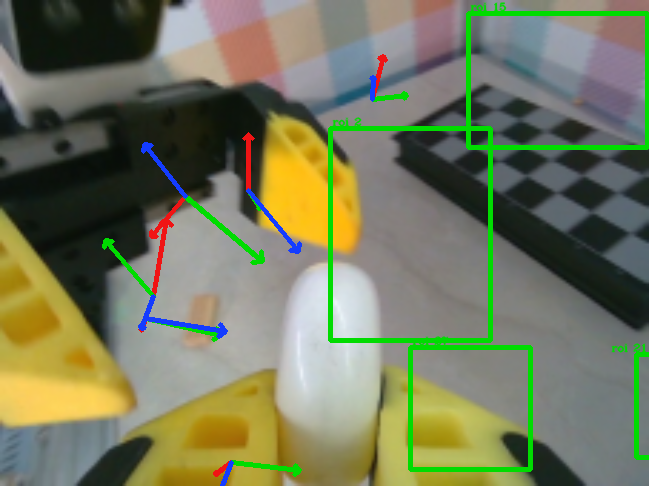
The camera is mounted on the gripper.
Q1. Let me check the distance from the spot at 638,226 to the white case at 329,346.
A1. 43.8 centimetres

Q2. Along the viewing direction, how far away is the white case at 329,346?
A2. 7.0 centimetres

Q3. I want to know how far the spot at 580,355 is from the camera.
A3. 35.5 centimetres

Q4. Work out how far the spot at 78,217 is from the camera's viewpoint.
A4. 14.8 centimetres

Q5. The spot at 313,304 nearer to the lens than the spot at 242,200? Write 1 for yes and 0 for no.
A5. 1

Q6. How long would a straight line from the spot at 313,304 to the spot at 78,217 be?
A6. 11.7 centimetres

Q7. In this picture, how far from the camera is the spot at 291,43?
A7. 67.4 centimetres

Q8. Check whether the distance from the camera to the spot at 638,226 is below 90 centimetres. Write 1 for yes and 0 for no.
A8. 1

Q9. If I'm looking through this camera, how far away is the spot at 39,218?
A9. 13.6 centimetres

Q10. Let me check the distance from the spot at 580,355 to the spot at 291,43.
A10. 61.4 centimetres

